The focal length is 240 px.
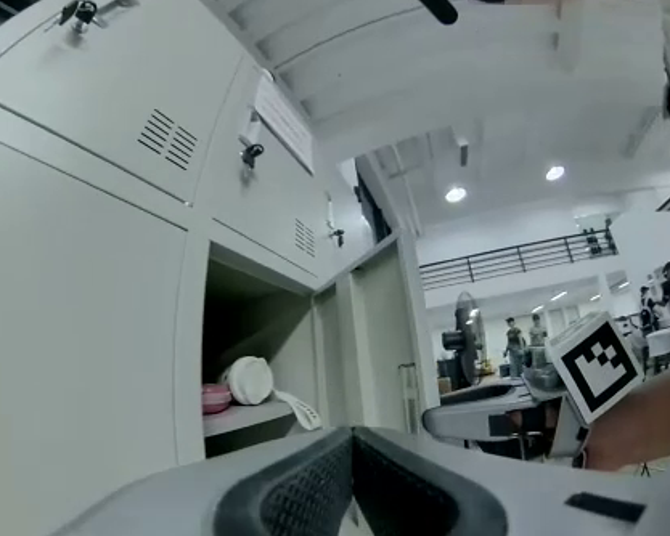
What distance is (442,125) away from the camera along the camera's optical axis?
4.630ft

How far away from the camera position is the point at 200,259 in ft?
0.819

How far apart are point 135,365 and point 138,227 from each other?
0.403ft

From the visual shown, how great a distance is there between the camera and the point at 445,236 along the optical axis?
6498mm

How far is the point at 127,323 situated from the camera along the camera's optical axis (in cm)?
16.3

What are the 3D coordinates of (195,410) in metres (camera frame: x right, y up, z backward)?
(-0.135, -0.129, -0.187)

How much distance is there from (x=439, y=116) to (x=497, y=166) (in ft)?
15.938

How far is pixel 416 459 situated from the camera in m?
0.060

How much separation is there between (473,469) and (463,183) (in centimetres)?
652.7

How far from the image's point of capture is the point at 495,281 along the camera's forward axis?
555.2 centimetres

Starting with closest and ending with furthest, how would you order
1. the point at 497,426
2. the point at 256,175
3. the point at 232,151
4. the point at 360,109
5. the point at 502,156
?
1. the point at 497,426
2. the point at 232,151
3. the point at 256,175
4. the point at 360,109
5. the point at 502,156

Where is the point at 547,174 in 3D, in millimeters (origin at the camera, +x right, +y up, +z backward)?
(5244, 2604, -4833)

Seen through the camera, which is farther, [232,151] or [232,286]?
[232,286]

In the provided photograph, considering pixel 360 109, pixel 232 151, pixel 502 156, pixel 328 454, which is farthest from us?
pixel 502 156

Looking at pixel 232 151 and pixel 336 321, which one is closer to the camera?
pixel 232 151

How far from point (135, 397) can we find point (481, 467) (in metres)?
0.231

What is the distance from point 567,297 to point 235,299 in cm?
772.2

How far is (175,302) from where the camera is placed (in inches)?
8.28

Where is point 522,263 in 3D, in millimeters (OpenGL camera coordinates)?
(4806, 262, -5296)

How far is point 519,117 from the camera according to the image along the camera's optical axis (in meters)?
3.651

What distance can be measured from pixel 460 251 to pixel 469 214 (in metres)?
1.135

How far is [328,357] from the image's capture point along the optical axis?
16.13 inches

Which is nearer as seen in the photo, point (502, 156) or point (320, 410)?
point (320, 410)
